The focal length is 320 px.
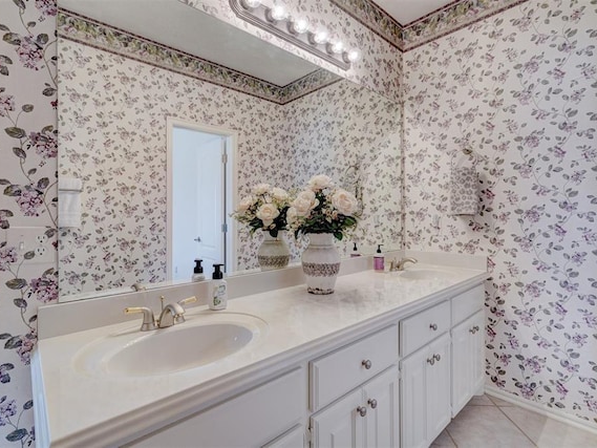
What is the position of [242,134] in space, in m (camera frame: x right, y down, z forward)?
(-0.27, -0.44, 1.57)

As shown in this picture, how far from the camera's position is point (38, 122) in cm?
93

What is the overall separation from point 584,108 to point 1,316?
8.66ft

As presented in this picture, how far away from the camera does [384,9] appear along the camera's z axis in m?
2.26

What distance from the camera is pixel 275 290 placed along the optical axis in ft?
5.09

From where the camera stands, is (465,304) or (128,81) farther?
(465,304)

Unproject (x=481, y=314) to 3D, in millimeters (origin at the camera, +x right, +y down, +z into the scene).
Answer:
(1133, 563, 2053)

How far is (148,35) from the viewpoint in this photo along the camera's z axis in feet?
4.05

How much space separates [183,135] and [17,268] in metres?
0.73

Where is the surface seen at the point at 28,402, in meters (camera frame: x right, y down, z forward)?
(-0.78, 0.52, 0.90)

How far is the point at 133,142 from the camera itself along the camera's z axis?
118cm

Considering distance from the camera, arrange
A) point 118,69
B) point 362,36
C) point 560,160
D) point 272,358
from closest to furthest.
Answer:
1. point 272,358
2. point 118,69
3. point 560,160
4. point 362,36

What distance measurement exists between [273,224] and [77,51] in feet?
3.23

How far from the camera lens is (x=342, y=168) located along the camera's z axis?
2.06m

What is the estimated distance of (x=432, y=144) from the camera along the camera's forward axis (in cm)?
234

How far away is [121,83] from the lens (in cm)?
116

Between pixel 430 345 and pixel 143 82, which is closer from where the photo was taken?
pixel 143 82

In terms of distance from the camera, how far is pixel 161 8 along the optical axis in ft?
4.09

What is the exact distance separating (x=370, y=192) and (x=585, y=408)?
1668mm

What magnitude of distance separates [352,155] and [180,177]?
3.92 feet

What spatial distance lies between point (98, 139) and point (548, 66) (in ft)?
7.60

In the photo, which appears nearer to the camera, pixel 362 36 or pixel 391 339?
pixel 391 339

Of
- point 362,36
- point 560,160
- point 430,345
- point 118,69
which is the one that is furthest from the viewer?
point 362,36
